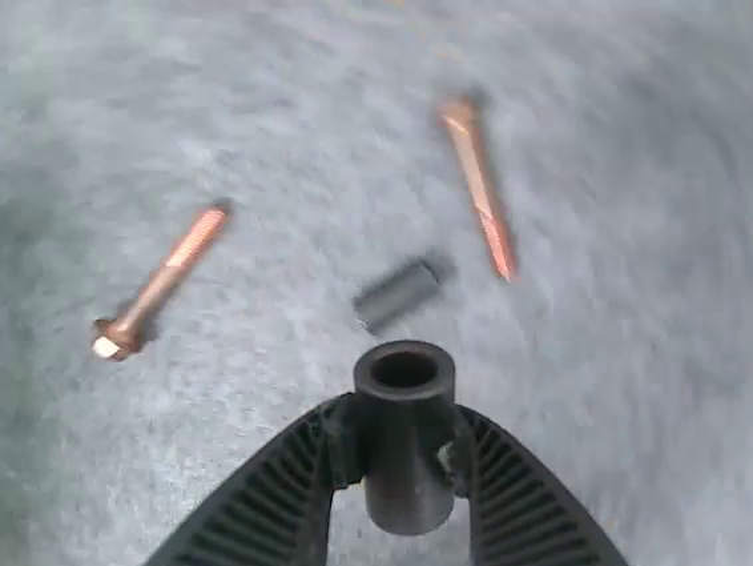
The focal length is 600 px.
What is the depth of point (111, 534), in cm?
27.3
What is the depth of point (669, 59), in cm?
23.5
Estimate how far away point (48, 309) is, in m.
0.253
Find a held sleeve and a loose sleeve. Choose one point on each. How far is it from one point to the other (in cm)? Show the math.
Held sleeve: pixel (406, 486), depth: about 11.8 cm
Loose sleeve: pixel (397, 293), depth: about 23.9 cm
Gap in the image plane: about 4.4 cm
Depth gap = 23.9 - 11.8 = 12.1 cm
Distance = sqrt(gap in the image plane^2 + depth gap^2) = sqrt(4.4^2 + 12.1^2) = 12.9 cm
